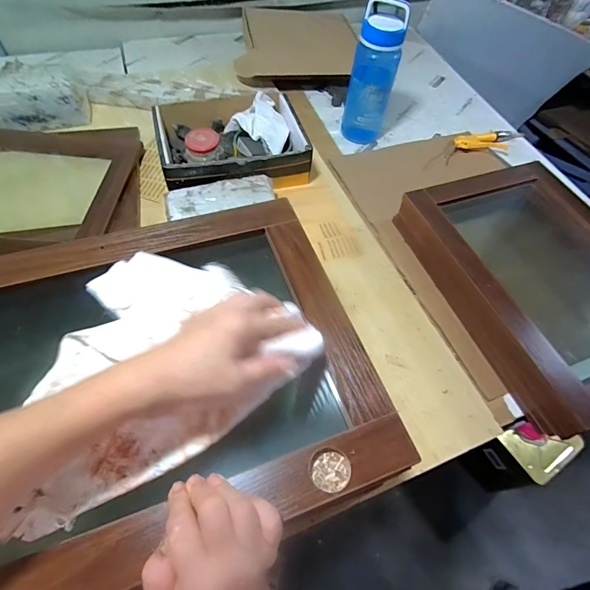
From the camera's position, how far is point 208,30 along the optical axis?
3.830 feet

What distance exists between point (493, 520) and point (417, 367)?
1020 mm

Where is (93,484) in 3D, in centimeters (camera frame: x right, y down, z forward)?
(-15.9, 14.9, 28.4)

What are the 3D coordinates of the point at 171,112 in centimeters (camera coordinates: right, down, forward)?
(-27.8, -41.1, 80.7)

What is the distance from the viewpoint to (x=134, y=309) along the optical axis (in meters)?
0.379

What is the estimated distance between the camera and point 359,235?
0.740m

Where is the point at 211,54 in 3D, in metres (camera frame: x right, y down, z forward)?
(-0.266, -0.771, 1.151)

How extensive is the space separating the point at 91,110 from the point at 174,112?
24.4cm

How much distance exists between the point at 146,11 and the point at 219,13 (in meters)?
0.228

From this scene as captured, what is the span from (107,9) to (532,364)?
57.48 inches

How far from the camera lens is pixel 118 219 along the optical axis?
70.8 centimetres

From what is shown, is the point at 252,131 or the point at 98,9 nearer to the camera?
the point at 252,131

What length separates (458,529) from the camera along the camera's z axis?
1.229 m

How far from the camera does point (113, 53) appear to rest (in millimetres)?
1067

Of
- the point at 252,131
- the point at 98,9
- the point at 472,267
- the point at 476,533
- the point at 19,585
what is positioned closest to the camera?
the point at 19,585

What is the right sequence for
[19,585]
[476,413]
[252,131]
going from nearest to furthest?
[19,585]
[476,413]
[252,131]

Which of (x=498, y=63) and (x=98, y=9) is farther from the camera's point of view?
(x=498, y=63)

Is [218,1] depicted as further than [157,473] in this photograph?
Yes

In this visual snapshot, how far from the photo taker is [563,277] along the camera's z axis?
729mm

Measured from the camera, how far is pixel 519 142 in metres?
1.015

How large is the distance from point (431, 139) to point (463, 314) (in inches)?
22.01

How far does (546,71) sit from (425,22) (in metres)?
0.475

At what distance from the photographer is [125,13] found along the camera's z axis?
3.673 feet
